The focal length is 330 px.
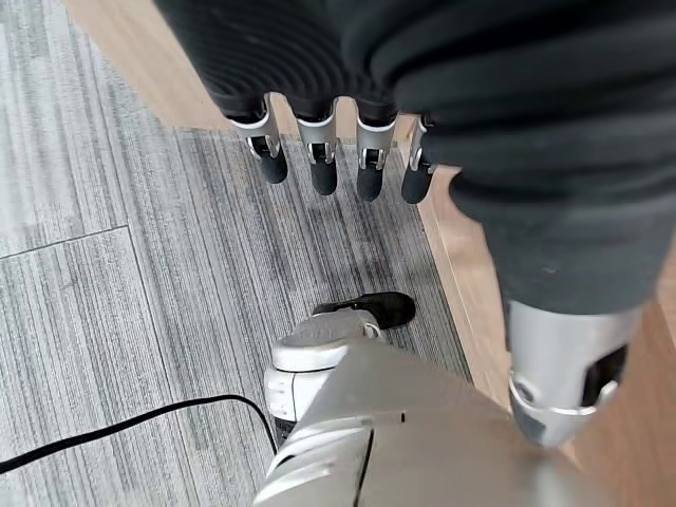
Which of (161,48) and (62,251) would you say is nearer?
(161,48)

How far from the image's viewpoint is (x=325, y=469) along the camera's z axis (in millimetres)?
90

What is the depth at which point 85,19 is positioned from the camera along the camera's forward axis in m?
0.34

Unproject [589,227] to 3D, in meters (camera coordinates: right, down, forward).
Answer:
(0.035, -0.006, 0.047)

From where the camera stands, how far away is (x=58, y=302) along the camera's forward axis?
0.56 m

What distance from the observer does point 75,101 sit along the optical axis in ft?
1.98

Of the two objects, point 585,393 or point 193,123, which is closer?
point 585,393

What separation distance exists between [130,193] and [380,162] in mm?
584

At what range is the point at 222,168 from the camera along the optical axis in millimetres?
607

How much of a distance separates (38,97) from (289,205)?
49.9cm

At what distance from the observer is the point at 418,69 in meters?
0.05

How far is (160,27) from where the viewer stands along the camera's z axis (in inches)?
14.05

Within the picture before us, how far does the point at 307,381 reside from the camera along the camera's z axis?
0.26 metres

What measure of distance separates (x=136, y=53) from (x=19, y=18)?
0.50 metres

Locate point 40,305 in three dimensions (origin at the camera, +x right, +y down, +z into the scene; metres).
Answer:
(-0.519, 0.060, 0.561)

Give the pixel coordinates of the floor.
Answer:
[126,285]

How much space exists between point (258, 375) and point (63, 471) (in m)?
0.35
